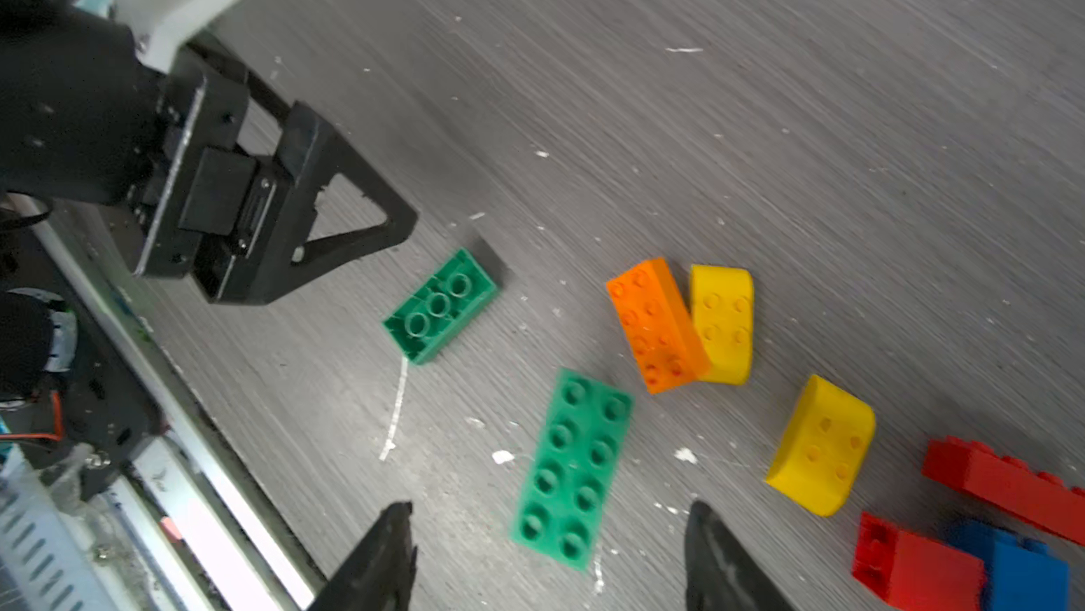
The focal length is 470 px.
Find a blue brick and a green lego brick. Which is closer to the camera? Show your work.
Blue brick: at (1025, 597), depth ≈ 21.4 cm
Green lego brick: at (558, 518), depth ≈ 18.0 cm
Compare the depths: 18.0 < 21.4
Closer: green lego brick
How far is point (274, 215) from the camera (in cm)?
16.4
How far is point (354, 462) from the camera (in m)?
0.284
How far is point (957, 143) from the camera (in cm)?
28.9
